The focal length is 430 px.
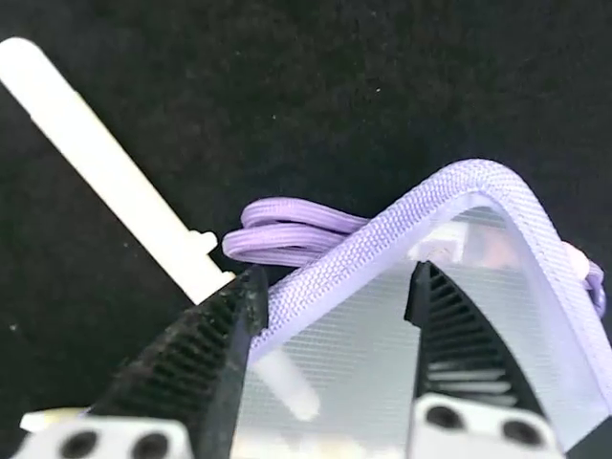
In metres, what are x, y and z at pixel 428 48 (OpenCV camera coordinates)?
(0.040, -0.055, 0.136)

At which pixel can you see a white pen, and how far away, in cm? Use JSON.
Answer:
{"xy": [106, 172], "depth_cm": 12.0}

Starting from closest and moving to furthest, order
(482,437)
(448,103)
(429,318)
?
1. (482,437)
2. (429,318)
3. (448,103)

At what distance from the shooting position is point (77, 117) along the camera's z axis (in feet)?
0.377

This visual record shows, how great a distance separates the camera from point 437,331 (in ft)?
0.325

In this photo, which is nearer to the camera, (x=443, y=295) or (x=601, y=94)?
(x=443, y=295)

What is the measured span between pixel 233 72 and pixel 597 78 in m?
0.130

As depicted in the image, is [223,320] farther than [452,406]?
Yes

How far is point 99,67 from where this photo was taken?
11.4 centimetres

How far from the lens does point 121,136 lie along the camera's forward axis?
12.0 cm

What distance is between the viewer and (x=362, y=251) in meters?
0.124

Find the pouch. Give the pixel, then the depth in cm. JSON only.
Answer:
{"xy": [382, 240], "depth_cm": 12.5}

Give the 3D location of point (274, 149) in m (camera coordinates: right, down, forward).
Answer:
(-0.008, -0.023, 0.133)

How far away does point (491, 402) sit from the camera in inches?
3.16

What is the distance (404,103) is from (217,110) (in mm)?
59

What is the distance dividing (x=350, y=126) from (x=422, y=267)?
4.9 cm

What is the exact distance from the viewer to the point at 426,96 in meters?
0.140

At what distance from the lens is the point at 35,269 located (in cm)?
12.5

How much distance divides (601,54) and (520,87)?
35 millimetres
